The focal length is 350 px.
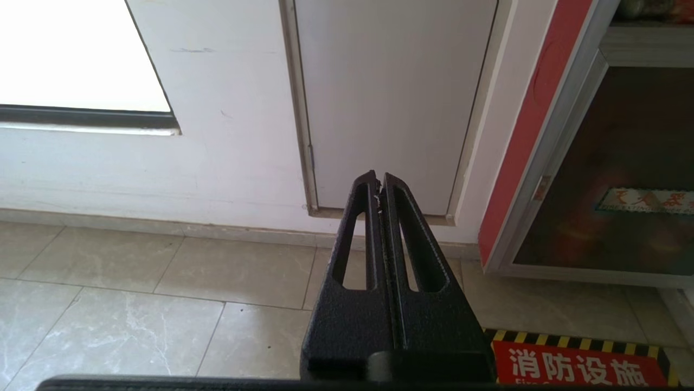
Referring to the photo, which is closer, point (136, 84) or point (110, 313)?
point (136, 84)

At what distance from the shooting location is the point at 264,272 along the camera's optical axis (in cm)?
142.4

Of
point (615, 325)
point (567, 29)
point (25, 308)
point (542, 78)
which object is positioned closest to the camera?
point (567, 29)

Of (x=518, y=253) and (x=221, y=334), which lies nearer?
(x=518, y=253)

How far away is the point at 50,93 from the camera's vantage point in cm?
123.2

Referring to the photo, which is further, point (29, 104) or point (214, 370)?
point (29, 104)

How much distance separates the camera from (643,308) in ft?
4.14

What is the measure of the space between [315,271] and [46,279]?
3.630 ft

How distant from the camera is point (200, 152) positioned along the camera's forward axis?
1239 mm

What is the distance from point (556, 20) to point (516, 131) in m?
0.30

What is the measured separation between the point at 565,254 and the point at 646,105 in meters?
0.53

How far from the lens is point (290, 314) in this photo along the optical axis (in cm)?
129.6

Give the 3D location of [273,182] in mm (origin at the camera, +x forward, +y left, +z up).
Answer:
(1296, 275, 51)

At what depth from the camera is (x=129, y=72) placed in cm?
114.0

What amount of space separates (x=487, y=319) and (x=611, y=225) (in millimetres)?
508

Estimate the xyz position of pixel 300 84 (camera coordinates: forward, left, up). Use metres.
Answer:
(1.054, 0.142, 0.332)

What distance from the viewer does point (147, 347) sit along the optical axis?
47.95 inches

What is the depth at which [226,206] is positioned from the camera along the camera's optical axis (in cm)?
142.0

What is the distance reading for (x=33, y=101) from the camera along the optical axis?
4.154ft

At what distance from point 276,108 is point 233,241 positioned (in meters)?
0.71

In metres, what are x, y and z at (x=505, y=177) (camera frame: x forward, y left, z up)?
(1.073, -0.480, 0.056)

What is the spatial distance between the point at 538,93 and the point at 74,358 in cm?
167.0

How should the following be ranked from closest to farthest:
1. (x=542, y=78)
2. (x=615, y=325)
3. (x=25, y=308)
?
(x=542, y=78), (x=615, y=325), (x=25, y=308)
